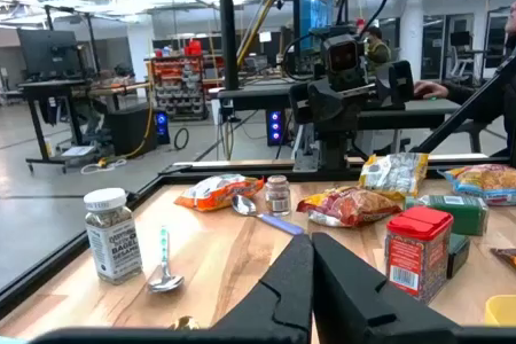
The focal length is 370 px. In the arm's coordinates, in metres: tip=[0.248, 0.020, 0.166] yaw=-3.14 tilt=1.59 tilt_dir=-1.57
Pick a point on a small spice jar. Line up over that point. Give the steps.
Small spice jar: pixel (109, 220)
Going straight down, the gripper lands: below the picture
Offset right in the picture ≈ -0.212 m
Offset up in the picture ≈ 0.293 m
Picture right, in the arm's axes = (cos(yaw), sin(yaw)) = (cos(-3.14), sin(-3.14)) = (-1.000, -0.002)
Picture up, in the arm's axes = (-sin(yaw), cos(yaw)) = (0.002, -1.000)
Move = offset right * picture right + offset up * picture up = -0.212 * (-1.000, -0.002) + 0.293 * (0.002, -1.000) = (0.213, -0.293) m
Target = tip + move = (0.248, 0.020) + (0.213, -0.293) = (0.461, -0.273) m
Distance to move = sqrt(0.213^2 + (-0.293)^2) = 0.362 m
Already lined up (within 0.02 m)? 0.362 >= 0.02, so no
